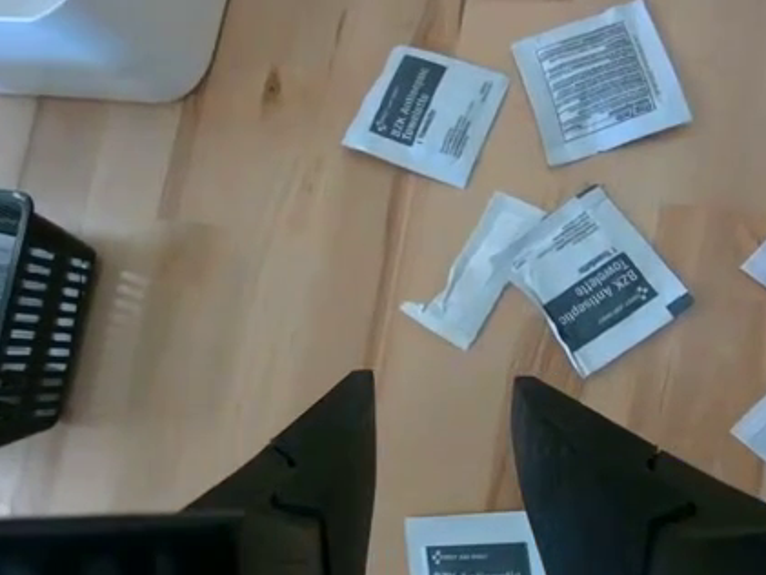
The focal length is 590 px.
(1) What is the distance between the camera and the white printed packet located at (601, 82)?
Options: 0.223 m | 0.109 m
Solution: 0.223 m
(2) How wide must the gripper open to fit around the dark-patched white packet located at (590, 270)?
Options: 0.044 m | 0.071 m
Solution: 0.044 m
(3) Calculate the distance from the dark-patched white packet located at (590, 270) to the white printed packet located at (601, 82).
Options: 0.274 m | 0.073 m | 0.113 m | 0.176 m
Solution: 0.073 m
